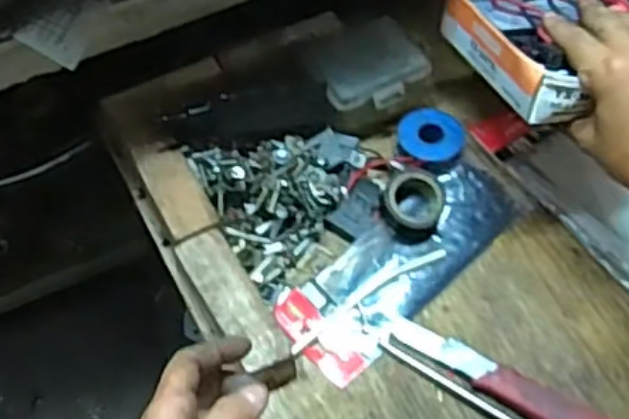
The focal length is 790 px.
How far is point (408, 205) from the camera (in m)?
0.620
